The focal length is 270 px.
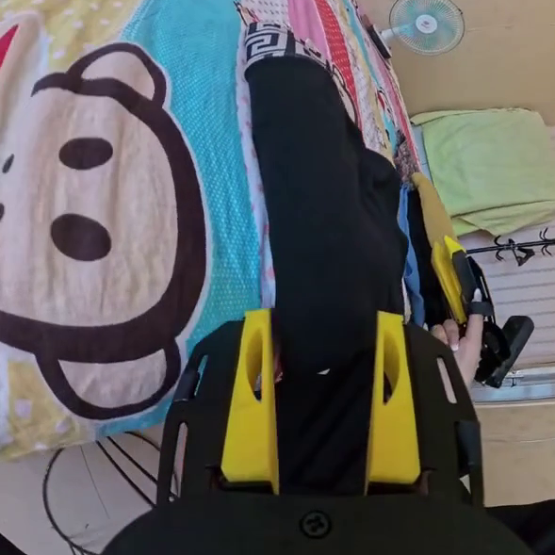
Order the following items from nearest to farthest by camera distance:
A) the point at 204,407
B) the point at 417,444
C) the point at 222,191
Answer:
the point at 417,444
the point at 204,407
the point at 222,191

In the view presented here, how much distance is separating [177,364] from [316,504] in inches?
4.24

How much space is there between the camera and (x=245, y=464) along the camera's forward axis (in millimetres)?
59

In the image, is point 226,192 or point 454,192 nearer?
point 226,192

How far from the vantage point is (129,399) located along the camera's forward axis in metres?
0.111

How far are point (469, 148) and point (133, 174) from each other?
2.236 m

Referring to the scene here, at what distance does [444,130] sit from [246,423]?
232.8cm

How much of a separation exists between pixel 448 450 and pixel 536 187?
2312 mm

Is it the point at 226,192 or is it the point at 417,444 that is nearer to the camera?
the point at 417,444

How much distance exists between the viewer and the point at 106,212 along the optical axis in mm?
110

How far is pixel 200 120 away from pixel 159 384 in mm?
158

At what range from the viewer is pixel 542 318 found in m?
1.439

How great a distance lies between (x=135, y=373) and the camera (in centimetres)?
11.4

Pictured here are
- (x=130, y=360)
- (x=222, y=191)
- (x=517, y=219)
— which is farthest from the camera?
(x=517, y=219)

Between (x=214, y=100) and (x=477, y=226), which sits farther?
(x=477, y=226)

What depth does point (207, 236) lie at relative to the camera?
5.96 inches

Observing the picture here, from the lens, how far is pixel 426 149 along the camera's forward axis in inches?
67.95

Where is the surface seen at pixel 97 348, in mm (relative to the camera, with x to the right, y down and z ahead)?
(-80, 27, 101)

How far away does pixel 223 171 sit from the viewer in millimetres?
167

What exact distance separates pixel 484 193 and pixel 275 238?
2.065 m

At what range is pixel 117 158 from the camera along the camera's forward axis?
114 millimetres

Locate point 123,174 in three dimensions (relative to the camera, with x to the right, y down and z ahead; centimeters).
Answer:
(-7.6, -5.1, 11.7)

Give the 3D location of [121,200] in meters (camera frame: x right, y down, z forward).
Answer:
(-0.074, -0.038, 0.115)
